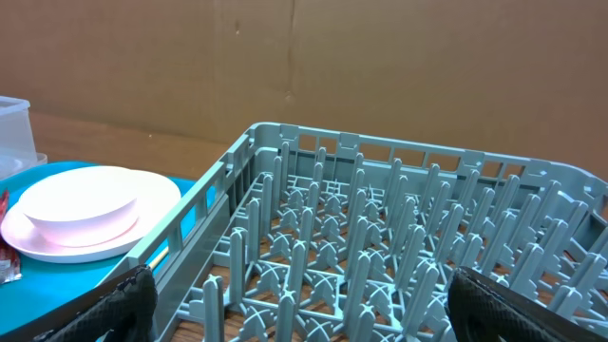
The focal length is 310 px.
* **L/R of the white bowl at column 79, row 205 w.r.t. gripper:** left
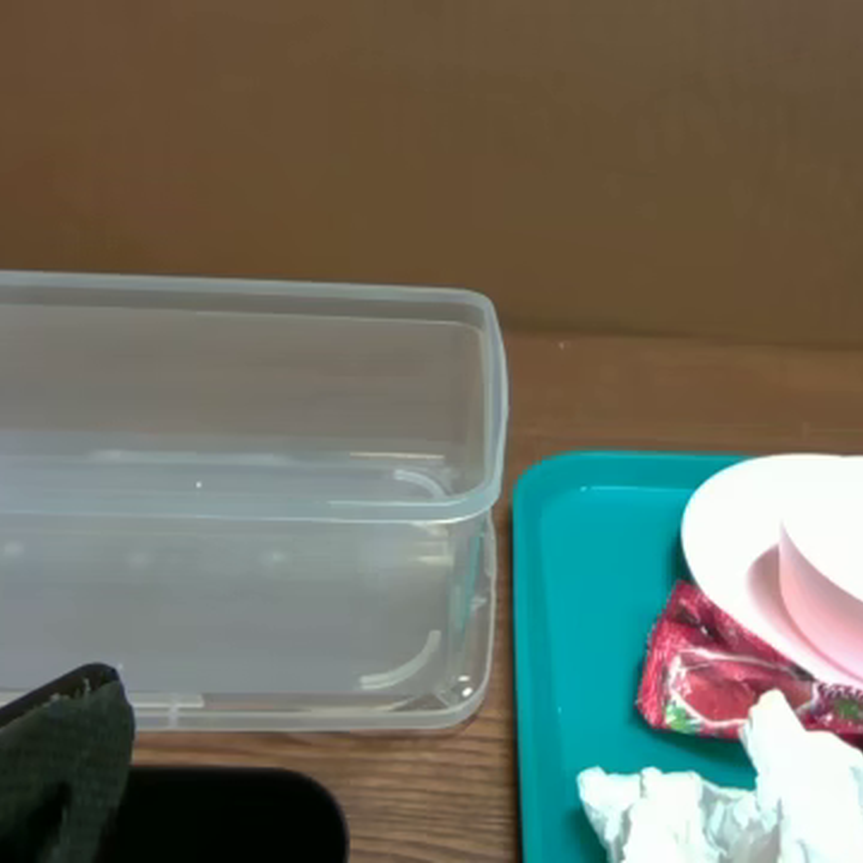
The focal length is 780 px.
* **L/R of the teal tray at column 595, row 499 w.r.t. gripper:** right
